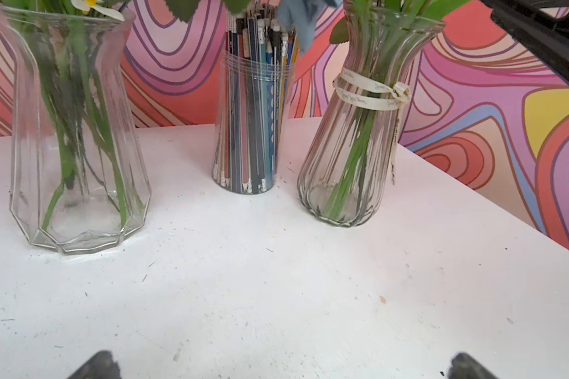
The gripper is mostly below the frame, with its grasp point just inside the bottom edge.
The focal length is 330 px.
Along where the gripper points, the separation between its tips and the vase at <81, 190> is 0.18 metres.
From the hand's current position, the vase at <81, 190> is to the left.
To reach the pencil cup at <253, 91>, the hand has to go left.
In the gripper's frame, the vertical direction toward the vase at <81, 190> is down.
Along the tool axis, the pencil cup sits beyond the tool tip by 0.29 metres.
